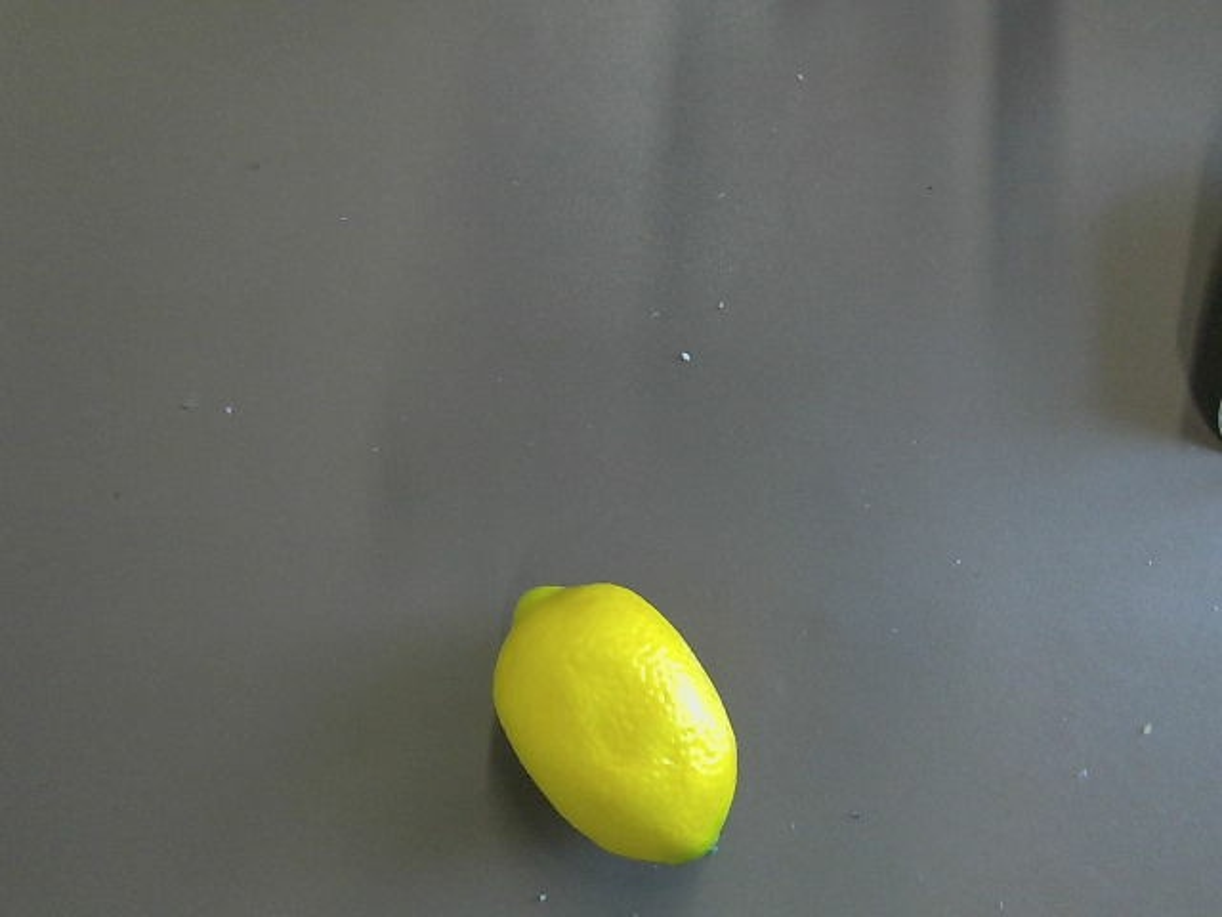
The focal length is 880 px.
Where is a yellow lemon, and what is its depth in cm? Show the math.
Location: (608, 705)
Edge pixels: (529, 590), (704, 853)
Size in the image = √((704 − 529)² + (853 − 590)²) = 316 px
Actual size ≈ 9.2 cm
Depth = focal length × actual size / size in the image = 880 × 9.2 / 316 = 25.6 cm
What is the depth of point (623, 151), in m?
0.336
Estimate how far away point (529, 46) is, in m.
0.342
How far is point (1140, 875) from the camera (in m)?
0.296
